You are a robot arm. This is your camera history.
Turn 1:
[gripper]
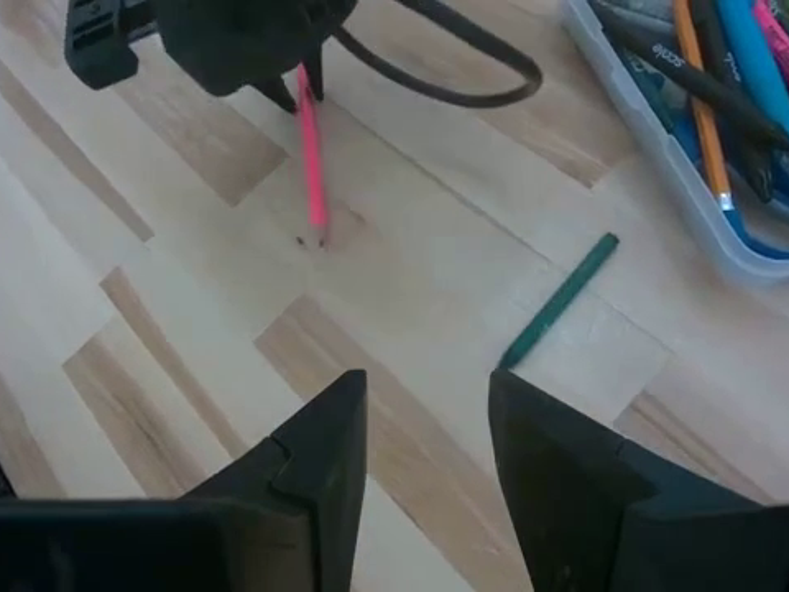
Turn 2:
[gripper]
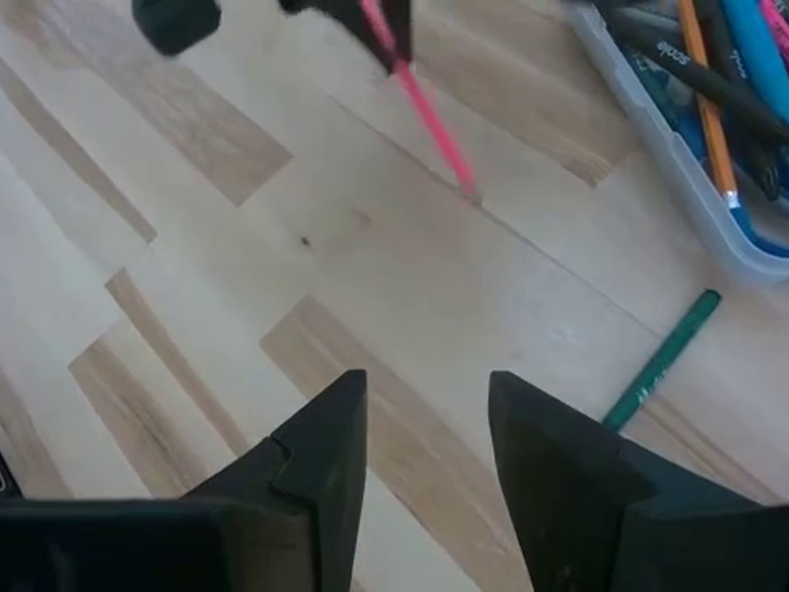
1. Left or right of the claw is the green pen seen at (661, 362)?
right
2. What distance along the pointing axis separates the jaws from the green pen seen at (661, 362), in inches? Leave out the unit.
4.5
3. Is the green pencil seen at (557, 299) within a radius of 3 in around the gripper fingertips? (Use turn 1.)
No
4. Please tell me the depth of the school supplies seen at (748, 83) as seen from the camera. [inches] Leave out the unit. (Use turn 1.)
9.8
